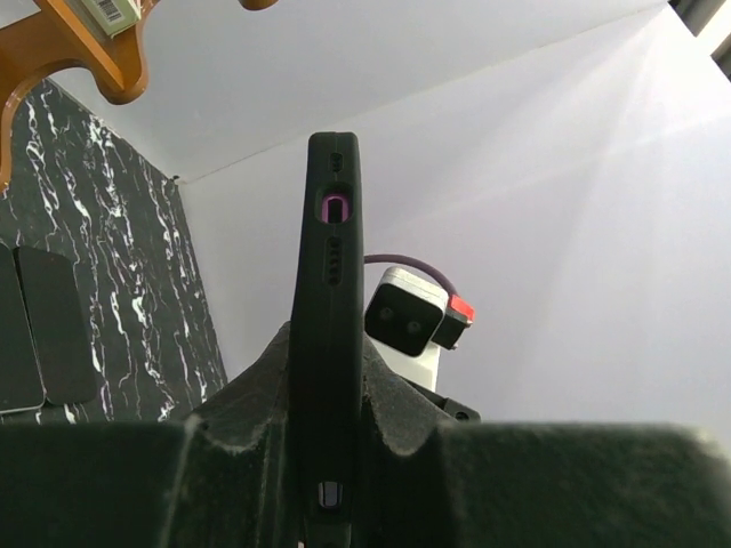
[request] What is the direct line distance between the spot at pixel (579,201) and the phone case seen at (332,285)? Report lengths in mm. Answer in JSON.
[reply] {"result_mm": 832}
